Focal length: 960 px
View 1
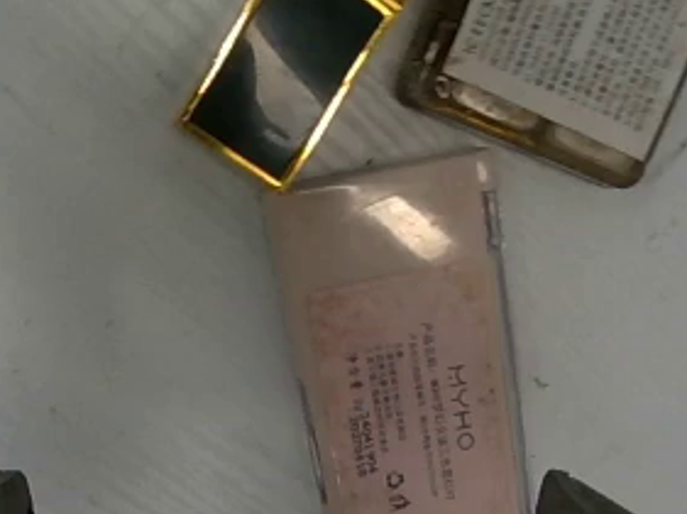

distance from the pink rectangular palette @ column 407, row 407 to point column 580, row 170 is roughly two inches
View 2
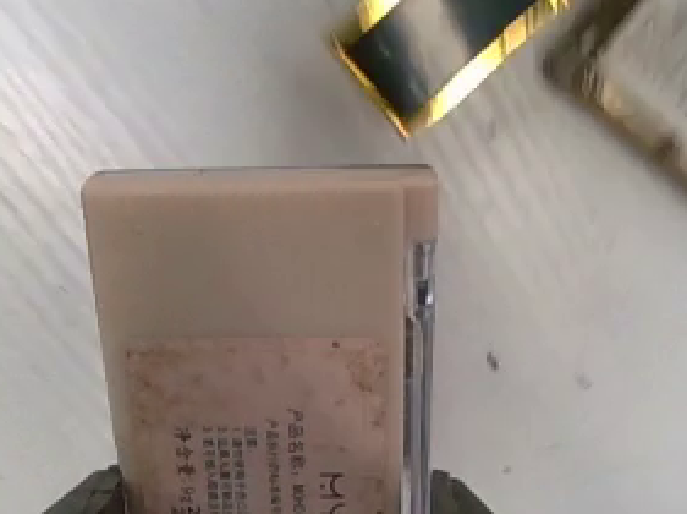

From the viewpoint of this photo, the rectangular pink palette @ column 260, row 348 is five inches away.
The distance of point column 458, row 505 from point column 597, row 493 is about four inches.
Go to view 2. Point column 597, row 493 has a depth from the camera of nine inches.
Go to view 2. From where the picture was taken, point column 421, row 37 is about seven inches away.
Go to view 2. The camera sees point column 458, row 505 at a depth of five inches.
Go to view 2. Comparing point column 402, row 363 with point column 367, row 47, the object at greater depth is point column 367, row 47.
